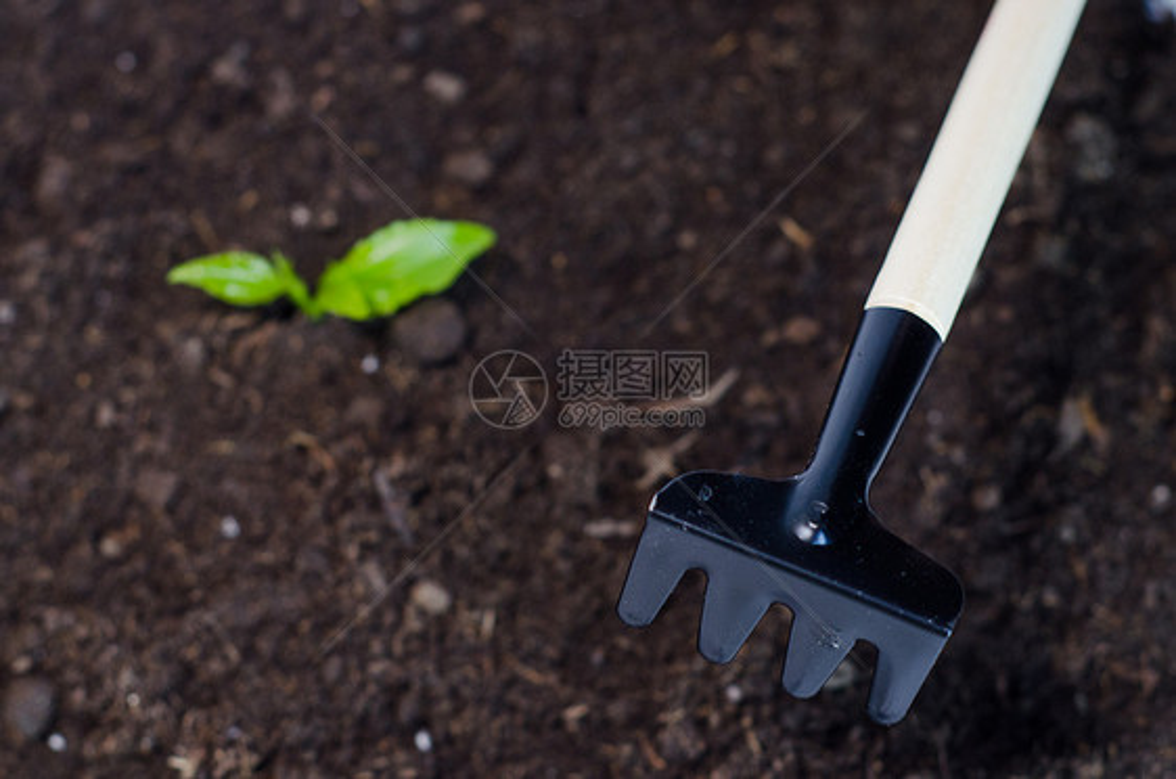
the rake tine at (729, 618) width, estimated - 0.9 cm
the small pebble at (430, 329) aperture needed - 1.3 cm
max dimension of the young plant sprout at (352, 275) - 6.6 cm
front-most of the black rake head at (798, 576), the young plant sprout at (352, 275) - the black rake head
